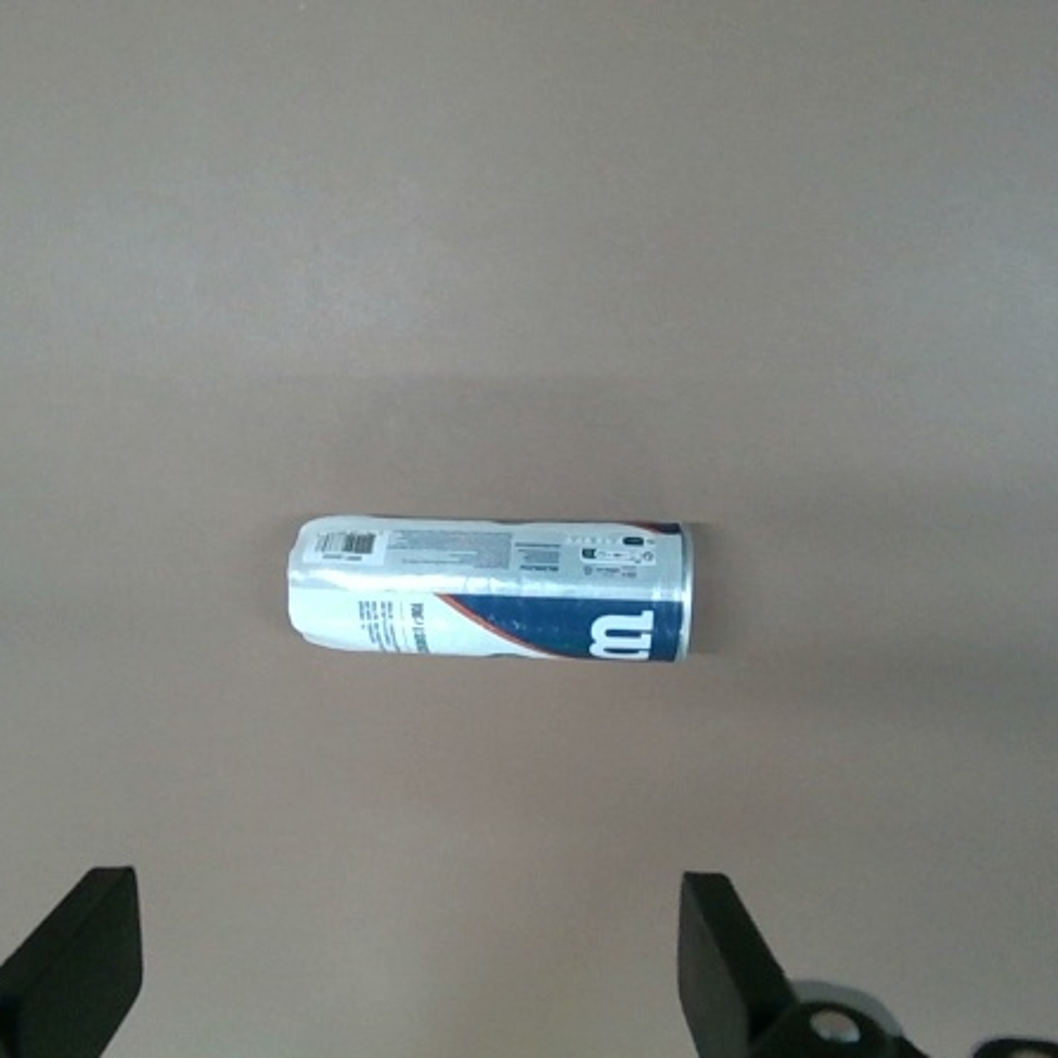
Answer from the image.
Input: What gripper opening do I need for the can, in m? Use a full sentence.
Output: The real width of the can is roughly 0.070 metres.
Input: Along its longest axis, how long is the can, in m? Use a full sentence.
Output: In real life, the can is about 0.205 metres long.
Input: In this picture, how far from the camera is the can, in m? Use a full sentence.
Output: Looking through the camera, the can is about 0.464 metres away.
